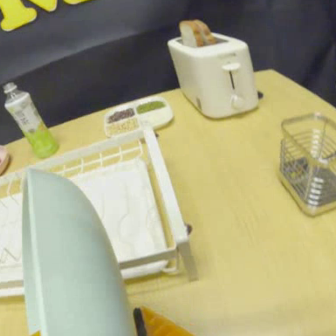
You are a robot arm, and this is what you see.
Between the wooden table seen at (289, 289) and the small divided dish seen at (141, 114), the lens is nearest to the wooden table.
Checking the pale green plate seen at (78, 289) against the white toaster seen at (218, 74), the farther from the camera turns out to be the white toaster.
Straight-line distance, the spot at (178, 151) to the wooden table seen at (289, 289): 33.9 centimetres.
The estimated distance from the white toaster seen at (218, 74) to the small divided dish seen at (141, 114) is 24.2 centimetres.
The estimated depth of the spot at (113, 9) from the camera is 65.7 centimetres.
The camera depth at the spot at (221, 166) is 46.1 centimetres.
From the camera's viewpoint, the closer of the spot at (70, 82) and the spot at (205, 228) is the spot at (205, 228).
With the spot at (135, 269) set to zero depth, the spot at (150, 13) sits at 38.8 centimetres.
